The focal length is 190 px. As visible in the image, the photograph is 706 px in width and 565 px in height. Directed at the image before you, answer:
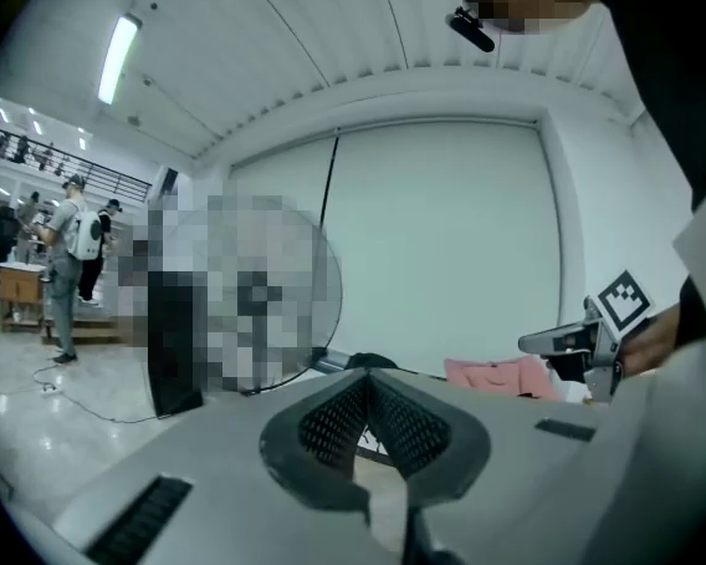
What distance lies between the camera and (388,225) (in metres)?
1.33

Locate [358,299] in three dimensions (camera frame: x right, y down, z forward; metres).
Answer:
(0.040, 0.125, 1.379)

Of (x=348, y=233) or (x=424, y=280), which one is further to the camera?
(x=348, y=233)

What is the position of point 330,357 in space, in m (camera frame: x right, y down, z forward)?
(-0.203, 0.650, 1.567)

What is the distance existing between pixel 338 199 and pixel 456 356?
59.39 inches

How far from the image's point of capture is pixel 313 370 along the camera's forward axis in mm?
1569

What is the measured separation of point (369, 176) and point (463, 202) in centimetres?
78.2

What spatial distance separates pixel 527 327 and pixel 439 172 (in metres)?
1.26

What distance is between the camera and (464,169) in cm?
112.0

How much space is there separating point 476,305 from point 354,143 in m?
1.74

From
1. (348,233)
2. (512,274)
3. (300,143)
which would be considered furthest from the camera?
(300,143)

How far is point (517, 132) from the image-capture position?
0.93 metres

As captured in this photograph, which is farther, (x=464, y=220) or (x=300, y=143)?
(x=300, y=143)

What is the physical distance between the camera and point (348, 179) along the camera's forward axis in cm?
151.4

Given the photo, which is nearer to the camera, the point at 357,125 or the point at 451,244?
the point at 451,244

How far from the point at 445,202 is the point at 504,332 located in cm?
96.5

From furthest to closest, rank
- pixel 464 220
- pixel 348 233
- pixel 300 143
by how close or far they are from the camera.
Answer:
pixel 300 143 > pixel 348 233 > pixel 464 220

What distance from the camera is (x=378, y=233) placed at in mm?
1356

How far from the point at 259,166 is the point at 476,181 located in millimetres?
2510

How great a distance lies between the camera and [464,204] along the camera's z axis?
3.645ft

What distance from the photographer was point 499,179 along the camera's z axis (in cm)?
100.9

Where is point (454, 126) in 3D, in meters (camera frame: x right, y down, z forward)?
(0.841, -1.327, 1.160)

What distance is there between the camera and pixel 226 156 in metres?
2.14
